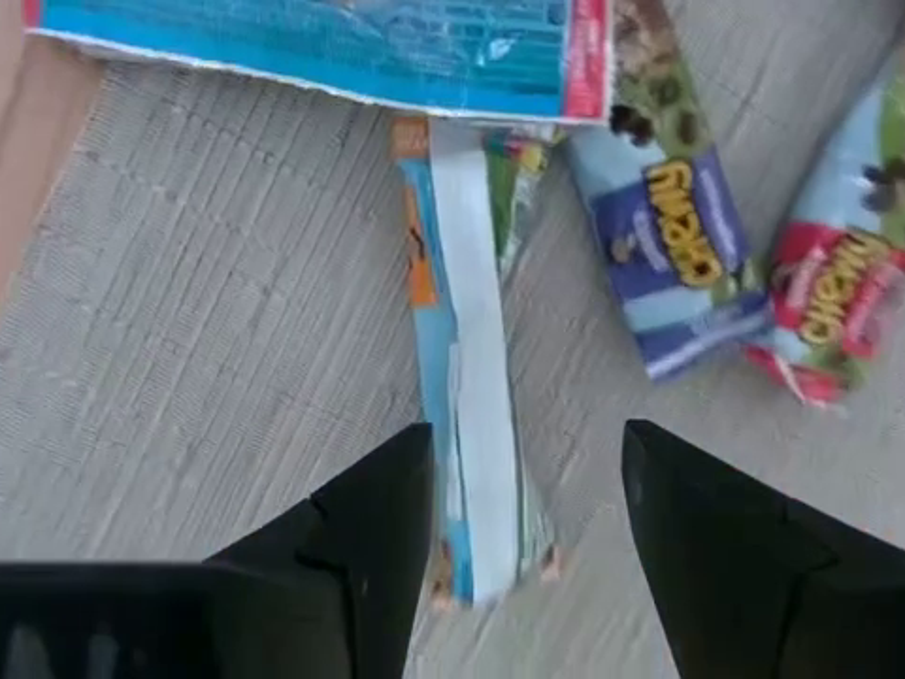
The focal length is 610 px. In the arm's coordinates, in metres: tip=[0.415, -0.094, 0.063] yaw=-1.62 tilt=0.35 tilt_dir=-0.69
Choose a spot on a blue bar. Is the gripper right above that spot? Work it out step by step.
Blue bar: pixel (476, 378)
Going straight down, the gripper lands at: (478, 407)
Gap right in the image ≈ 0.000 m
Gap up in the image ≈ 0.008 m
Image right, in the arm's axes = (cos(yaw), sin(yaw)) = (cos(-1.62), sin(-1.62)) = (-0.049, -0.999)
Image up, in the arm's axes = (-sin(yaw), cos(yaw)) = (0.999, -0.049)
Move = gap right × image right + gap up × image up = 0.000 × (-0.049, -0.999) + 0.008 × (0.999, -0.049) = (0.008, 0.000) m
New position = tip + move = (0.415, -0.094) + (0.008, 0.000) = (0.423, -0.094) m
Length of the move = √(0.008² + 0.000²) = 0.008 m
Lined up (within 0.02 m)? 0.008 < 0.02, so yes
